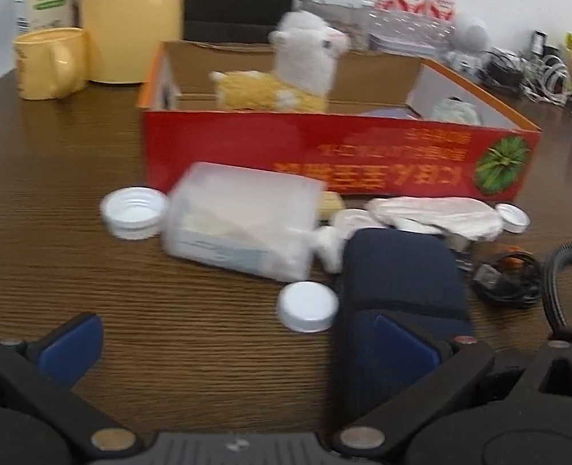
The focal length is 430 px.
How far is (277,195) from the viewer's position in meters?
0.235

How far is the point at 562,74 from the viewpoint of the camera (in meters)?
0.708

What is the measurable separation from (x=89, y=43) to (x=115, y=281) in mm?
392

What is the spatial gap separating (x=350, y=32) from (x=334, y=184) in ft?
1.355

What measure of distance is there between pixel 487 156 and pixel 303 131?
0.162m

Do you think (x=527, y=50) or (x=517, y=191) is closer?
(x=517, y=191)

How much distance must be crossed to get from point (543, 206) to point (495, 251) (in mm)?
123

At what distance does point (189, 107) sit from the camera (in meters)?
0.442

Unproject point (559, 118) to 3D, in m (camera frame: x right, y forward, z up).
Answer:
(0.513, 0.649, 0.199)

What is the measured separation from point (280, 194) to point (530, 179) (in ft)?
1.046

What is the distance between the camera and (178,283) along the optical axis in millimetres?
232

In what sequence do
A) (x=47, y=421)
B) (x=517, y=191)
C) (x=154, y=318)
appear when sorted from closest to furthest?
(x=47, y=421), (x=154, y=318), (x=517, y=191)

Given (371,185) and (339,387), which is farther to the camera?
(371,185)

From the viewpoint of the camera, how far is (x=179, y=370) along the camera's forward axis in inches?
7.38

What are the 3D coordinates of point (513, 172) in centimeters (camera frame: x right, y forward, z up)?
(20.2, 33.6, 4.9)

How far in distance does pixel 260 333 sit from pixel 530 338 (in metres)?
0.164

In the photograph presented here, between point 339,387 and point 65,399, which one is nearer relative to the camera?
point 65,399

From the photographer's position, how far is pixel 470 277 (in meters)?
0.263

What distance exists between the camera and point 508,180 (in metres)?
0.340

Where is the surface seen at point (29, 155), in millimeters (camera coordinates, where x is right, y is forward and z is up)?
(-230, 331, 68)

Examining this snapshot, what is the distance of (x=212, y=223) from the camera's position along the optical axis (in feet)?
0.736

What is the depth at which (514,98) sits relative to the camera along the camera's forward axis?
0.698 m

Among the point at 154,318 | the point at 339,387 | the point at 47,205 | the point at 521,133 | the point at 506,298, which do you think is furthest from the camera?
the point at 521,133
